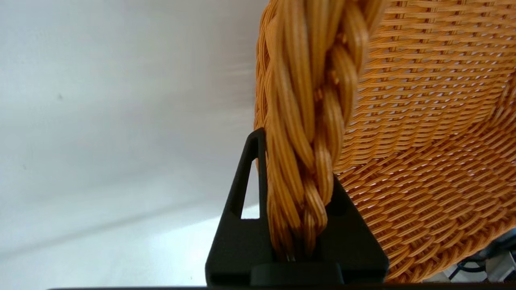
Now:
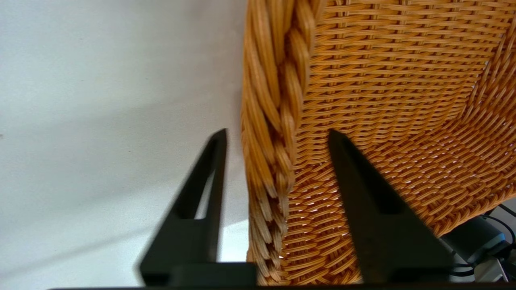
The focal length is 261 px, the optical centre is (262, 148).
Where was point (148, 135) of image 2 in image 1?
[175, 106]
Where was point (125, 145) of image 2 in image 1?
[155, 114]
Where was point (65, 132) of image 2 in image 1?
[106, 99]
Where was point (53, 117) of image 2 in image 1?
[98, 85]
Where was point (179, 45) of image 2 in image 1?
[204, 24]
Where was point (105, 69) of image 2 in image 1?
[143, 44]
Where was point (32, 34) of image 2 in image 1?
[88, 11]
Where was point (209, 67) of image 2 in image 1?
[229, 46]
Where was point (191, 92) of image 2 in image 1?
[213, 68]
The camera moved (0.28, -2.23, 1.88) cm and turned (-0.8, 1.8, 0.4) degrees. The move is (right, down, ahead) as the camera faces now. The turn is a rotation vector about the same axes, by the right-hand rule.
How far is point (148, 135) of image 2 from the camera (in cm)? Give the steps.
In image 1: (175, 106)
Lens distortion: small
Without the rotation = (175, 106) rotated by (0.8, -1.8, -0.4) degrees = (165, 102)
Disparity in y = 102 - 135 = -33 px
Pixels from centre = 102 - 148 = -46 px
Depth = (focal length * move down - pixels from centre * move ahead) / disparity = (261 * (-2.23) - (-46) * 1.88) / (-33) = (-582.03 - (-86.48)) / (-33) = -495.55 / (-33) = 15.0 cm
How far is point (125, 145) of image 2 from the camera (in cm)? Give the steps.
In image 1: (155, 114)
Lens distortion: small
Without the rotation = (155, 114) rotated by (0.8, -1.8, -0.4) degrees = (145, 111)
Disparity in y = 111 - 145 = -34 px
Pixels from centre = 111 - 148 = -37 px
Depth = (focal length * move down - pixels from centre * move ahead) / disparity = (261 * (-2.23) - (-37) * 1.88) / (-34) = (-582.03 - (-69.56)) / (-34) = -512.47 / (-34) = 15.1 cm
